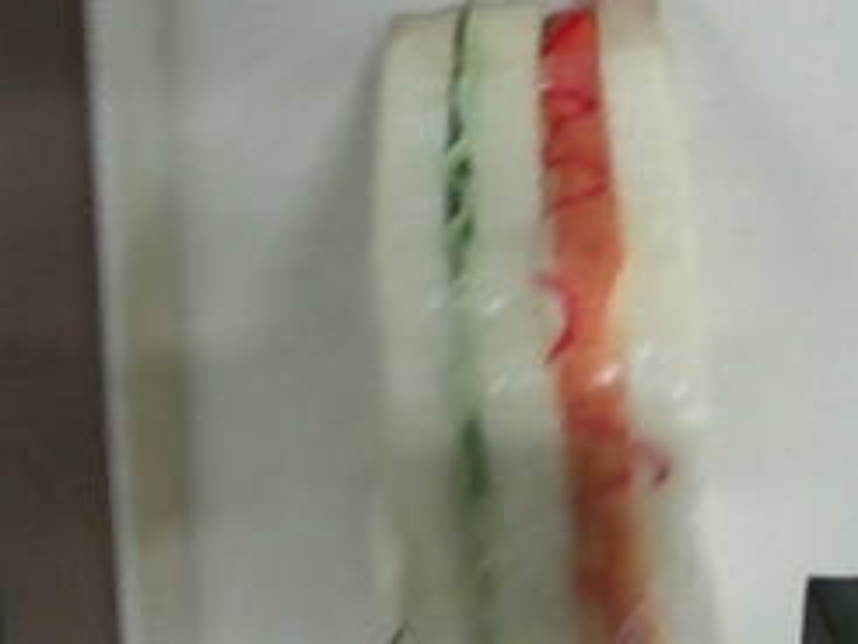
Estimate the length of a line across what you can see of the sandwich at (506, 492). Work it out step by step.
True size ≈ 4.8 cm
Edges: (372, 502), (697, 480)
Apparent size = √((697 − 372)² + (502 − 480)²) = 326 px
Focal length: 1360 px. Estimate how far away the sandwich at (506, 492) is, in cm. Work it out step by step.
Depth = focal length × true size / apparent size = 1360 × 4.8 / 326 = 20.0 cm
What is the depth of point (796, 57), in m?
0.249
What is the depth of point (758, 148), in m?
0.252
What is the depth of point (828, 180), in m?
0.255
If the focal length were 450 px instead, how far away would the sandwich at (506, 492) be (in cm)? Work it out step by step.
Depth = focal length × true size / apparent size = 450 × 4.8 / 326 = 6.6 cm
